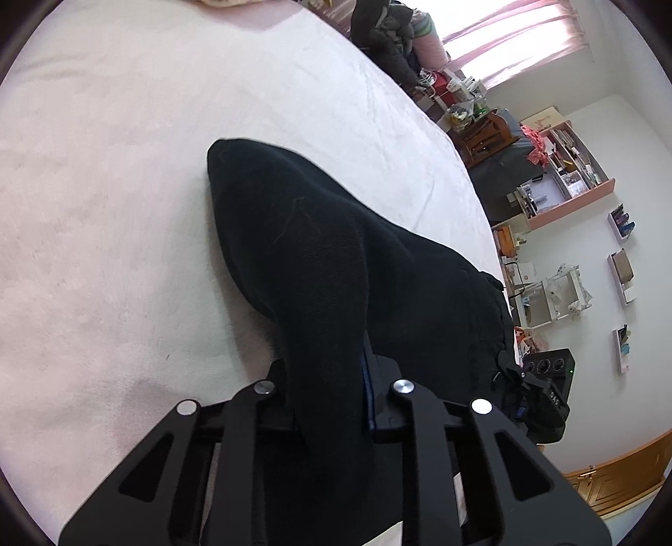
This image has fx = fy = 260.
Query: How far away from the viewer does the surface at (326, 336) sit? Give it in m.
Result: 0.087
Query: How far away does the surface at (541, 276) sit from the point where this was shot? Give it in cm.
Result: 185.0
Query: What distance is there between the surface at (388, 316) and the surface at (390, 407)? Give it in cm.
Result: 10.1
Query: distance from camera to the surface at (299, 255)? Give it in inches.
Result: 3.7
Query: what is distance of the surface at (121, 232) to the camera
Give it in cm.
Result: 9.8
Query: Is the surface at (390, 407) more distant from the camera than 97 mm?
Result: no
